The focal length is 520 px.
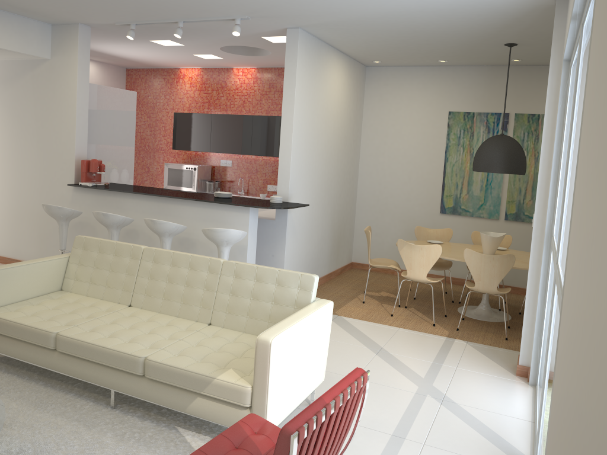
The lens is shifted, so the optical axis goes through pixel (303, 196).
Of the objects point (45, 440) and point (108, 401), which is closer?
point (45, 440)

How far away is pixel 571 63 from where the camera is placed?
394cm

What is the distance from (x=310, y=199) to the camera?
262 inches

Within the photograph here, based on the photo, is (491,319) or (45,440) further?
(491,319)

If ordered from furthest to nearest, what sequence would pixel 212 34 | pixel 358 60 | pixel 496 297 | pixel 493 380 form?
pixel 358 60 → pixel 496 297 → pixel 212 34 → pixel 493 380

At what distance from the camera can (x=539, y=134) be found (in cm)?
719

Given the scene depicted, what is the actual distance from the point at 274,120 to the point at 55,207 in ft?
12.1

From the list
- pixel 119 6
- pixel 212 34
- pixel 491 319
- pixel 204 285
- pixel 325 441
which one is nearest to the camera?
pixel 325 441

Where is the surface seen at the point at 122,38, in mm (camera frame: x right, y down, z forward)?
(-2505, -2183, 7260)

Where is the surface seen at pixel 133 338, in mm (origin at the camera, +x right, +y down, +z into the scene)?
(-1178, 986, 3640)

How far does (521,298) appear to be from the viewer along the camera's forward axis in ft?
23.7

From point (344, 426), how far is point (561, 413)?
1629 mm

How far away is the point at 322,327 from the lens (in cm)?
367

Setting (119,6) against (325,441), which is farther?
(119,6)

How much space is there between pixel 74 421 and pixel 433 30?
193 inches

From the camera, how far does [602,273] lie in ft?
1.88

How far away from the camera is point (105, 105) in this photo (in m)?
7.17

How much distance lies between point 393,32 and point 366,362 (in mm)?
3555

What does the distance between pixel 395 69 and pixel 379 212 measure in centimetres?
221

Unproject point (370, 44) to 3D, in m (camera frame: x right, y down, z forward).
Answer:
(0.84, -1.91, 6.58)

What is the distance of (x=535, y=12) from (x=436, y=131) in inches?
122

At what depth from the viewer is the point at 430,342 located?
5.20 meters

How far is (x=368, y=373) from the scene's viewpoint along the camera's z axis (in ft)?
8.00
